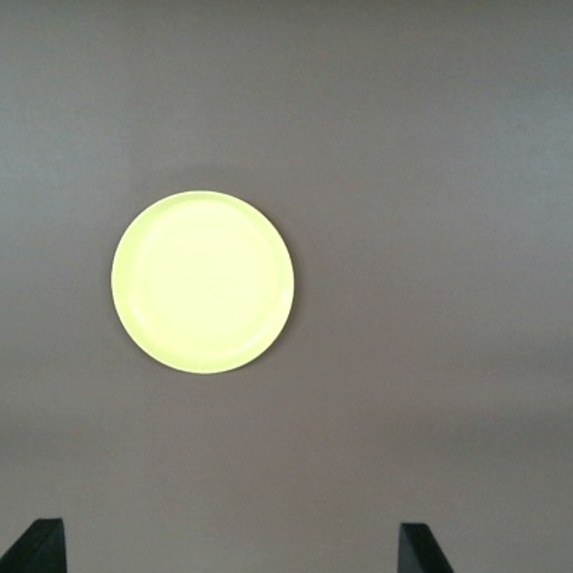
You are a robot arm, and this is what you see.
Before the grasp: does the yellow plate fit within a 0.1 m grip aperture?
no
